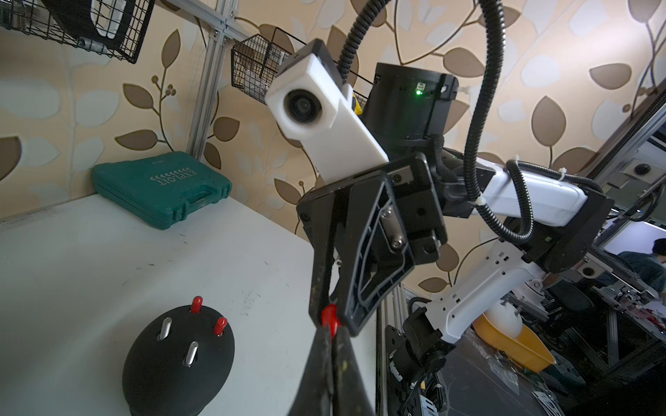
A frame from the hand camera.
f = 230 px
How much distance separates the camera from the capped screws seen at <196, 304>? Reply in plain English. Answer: From the viewpoint of this photo, the capped screws seen at <196, 304> is 29.0 centimetres away.
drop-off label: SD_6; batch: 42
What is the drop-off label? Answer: SD_6
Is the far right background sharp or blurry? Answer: somewhat blurry
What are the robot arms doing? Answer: They seem to be handling a small red cap together, near a black dome with pegs.
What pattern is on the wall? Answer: leaves on stems
